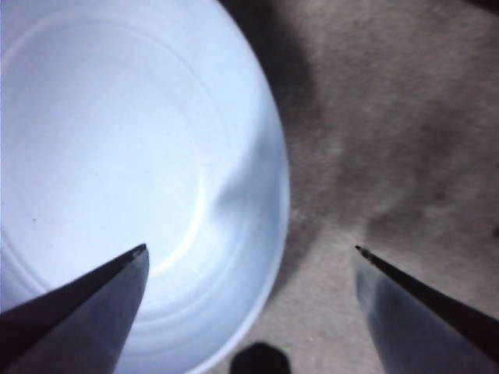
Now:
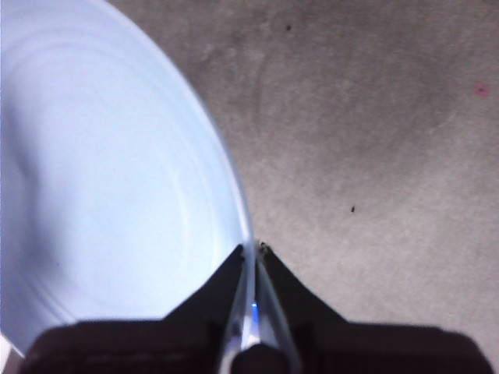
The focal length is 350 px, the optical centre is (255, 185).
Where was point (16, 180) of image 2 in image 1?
out of view
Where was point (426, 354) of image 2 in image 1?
on the gripper
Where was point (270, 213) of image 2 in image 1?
out of view
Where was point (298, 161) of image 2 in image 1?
out of view
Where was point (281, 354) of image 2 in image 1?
on the gripper
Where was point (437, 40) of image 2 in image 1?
out of view
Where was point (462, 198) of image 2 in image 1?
out of view
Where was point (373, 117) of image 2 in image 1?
out of view
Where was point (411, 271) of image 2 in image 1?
out of view
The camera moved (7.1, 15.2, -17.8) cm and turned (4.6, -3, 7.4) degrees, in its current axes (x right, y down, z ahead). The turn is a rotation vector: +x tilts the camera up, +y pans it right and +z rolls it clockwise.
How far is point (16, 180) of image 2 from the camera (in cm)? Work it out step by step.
In image 1: out of view, so can't triangulate
Depth by eye ≈ 20.5 cm
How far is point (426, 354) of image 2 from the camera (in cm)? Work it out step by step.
In image 1: it moves with the camera, so can't triangulate
Depth by eye ≈ 5.5 cm
